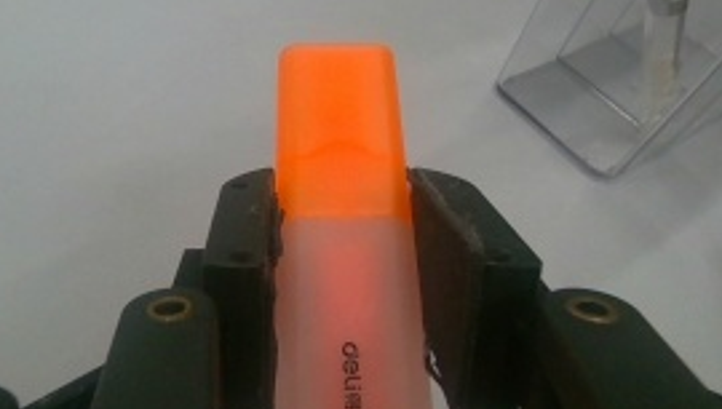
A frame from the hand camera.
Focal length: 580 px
Query: What distance is the orange highlighter seen at (x=346, y=292) from the camera at in millimetres?
Result: 83 millimeters
Query: What is the depth value of point (x=161, y=25) in millimetres?
Result: 221 millimeters
Query: distance from point (x=450, y=356) to the orange highlighter seen at (x=346, y=292) in millimetres?
Result: 17 millimeters
